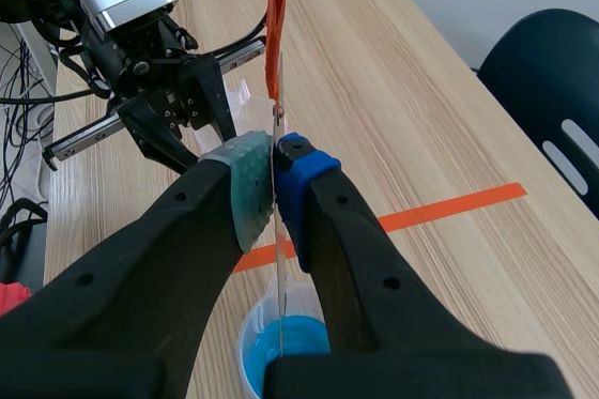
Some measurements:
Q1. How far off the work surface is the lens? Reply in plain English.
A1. The camera is 0.404 meters above the work surface.

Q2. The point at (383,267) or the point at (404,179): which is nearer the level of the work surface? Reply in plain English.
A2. Of the point at (383,267) and the point at (404,179), the point at (404,179) is lower.

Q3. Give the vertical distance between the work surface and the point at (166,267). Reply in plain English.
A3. Relative to the work surface, the height of the point at (166,267) is 0.330 meters.

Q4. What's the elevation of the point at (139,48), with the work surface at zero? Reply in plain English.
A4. The point at (139,48) is 0.229 meters above the work surface.

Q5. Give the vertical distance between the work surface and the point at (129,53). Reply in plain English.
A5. Measured up from the work surface, the point at (129,53) is at 0.229 meters.

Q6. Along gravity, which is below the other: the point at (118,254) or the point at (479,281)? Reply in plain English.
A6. The one that's lower is the point at (479,281).

